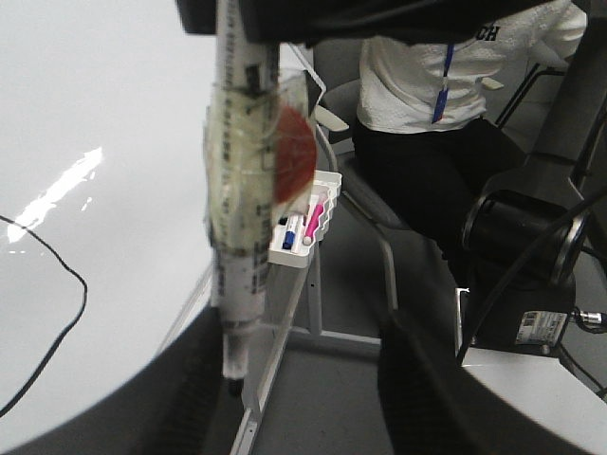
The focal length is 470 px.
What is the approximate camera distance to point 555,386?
473 mm

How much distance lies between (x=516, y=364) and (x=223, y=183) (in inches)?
18.89

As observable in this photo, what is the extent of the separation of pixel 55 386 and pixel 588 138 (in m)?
0.478

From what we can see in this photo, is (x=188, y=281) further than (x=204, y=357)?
Yes

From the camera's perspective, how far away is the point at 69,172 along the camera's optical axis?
39.1cm

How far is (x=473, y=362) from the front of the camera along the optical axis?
0.494 m

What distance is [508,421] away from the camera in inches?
2.74

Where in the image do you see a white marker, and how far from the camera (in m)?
(238,238), 0.115 m

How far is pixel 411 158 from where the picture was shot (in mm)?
1050

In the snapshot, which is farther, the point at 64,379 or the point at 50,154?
the point at 50,154

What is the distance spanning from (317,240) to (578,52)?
45.7 cm

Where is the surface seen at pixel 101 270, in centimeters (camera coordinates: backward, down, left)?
(-37.8, 5.0, 16.3)

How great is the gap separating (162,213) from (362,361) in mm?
1080

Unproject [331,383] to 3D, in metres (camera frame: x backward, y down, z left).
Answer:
(-1.333, 0.496, -0.077)

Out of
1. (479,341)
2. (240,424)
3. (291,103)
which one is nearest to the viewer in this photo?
(291,103)

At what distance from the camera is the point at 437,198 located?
101.4cm

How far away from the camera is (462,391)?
0.254 feet

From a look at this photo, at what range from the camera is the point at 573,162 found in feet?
1.414

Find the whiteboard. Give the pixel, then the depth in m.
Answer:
(105, 114), 0.446 m
